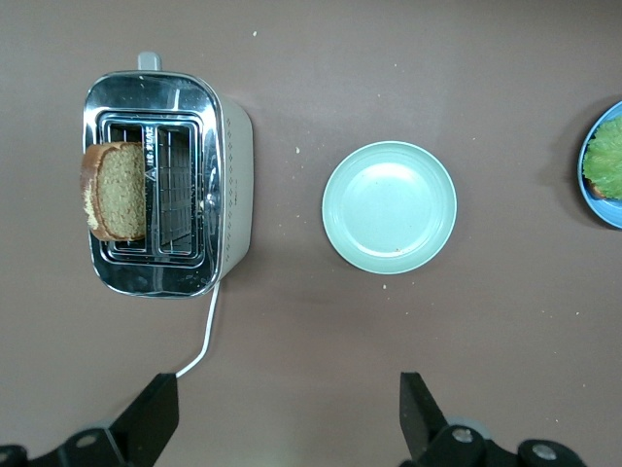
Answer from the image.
How far past the fingertips, in the pointing direction, is the toaster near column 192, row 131? Answer: It's 24 centimetres.
Calculate the end-effector-frame translation, excluding approach, that aligns the gripper with the toaster. Answer: Adjust 12 centimetres to the left and 15 centimetres up.
If I wanted my jaws lined up with the slice near column 113, row 165, how far would I slide sideways? Answer: From here, 19 centimetres to the left.
Do I correct left or right to get aligned with the blue plate near column 390, row 204? Answer: Going by the photo, right.
What is the distance between the camera and the blue plate near column 390, row 204? Answer: The depth is 57 centimetres.
